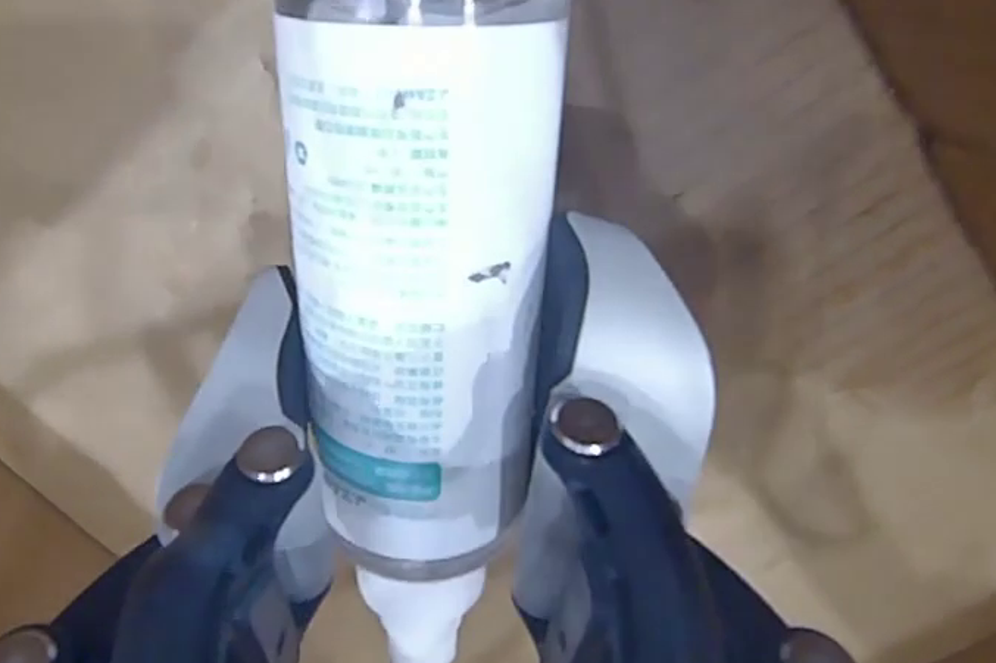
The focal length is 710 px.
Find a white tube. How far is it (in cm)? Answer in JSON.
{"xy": [414, 231], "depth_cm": 8.9}
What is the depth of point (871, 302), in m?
0.158
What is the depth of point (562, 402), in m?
0.089
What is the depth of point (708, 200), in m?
0.150
